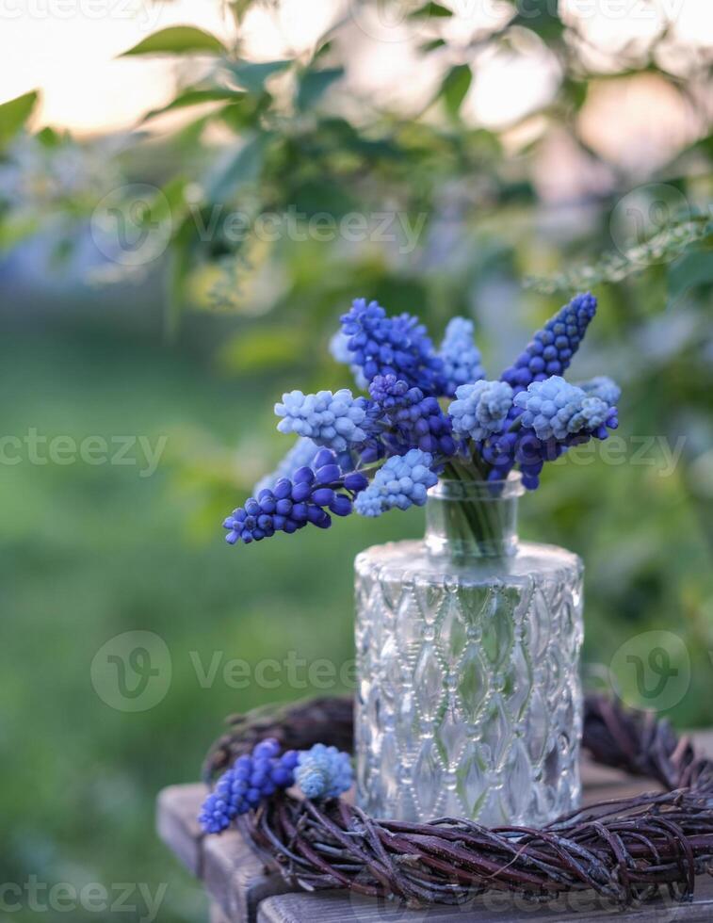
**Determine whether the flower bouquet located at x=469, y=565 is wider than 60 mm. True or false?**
True

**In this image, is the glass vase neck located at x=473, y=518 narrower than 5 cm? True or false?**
True

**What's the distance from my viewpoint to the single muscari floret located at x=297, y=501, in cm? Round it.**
55 cm

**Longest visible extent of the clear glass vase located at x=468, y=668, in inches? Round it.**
5 in

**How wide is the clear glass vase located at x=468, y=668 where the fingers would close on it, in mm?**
77 mm

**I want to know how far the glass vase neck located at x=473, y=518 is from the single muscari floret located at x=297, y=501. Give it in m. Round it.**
0.09 m

